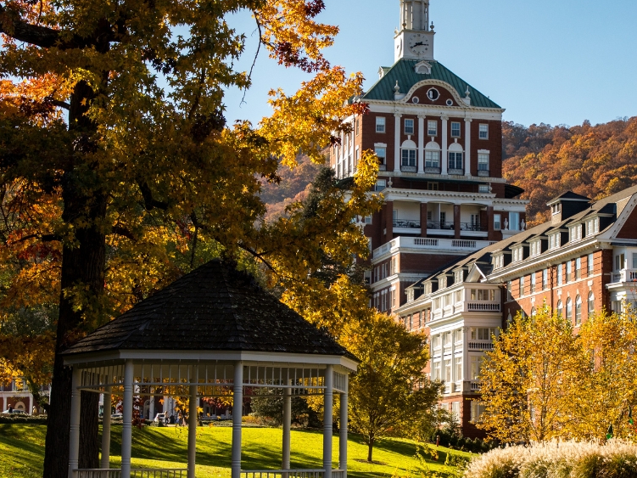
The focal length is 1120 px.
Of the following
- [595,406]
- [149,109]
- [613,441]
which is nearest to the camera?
[149,109]

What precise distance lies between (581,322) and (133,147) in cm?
4610

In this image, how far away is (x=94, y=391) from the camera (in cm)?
2072

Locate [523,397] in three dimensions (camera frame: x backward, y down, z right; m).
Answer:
(-47.60, 6.77, 8.76)

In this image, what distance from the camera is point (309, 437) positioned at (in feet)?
185

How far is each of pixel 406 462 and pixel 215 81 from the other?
116ft

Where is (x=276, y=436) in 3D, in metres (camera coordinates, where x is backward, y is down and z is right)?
(-53.59, 9.33, -1.97)

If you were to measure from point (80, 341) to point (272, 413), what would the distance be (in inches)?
1762

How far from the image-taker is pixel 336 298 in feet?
73.1

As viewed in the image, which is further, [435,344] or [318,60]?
[435,344]

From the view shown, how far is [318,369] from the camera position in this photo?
19517 millimetres

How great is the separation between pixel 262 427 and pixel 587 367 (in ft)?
74.4

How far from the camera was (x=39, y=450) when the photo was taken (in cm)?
3513

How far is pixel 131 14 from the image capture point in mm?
19752

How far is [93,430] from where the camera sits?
69.5 ft

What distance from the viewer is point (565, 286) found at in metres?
63.4

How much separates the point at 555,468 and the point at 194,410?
976 cm

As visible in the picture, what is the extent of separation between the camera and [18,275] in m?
24.0

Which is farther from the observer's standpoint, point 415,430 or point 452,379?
point 452,379

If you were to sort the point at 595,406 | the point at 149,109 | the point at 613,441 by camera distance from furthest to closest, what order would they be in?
the point at 595,406
the point at 613,441
the point at 149,109

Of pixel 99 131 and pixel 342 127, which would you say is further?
pixel 342 127

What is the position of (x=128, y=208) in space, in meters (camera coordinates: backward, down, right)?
(-19.91, -0.54, -3.30)

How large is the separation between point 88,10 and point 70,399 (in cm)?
686
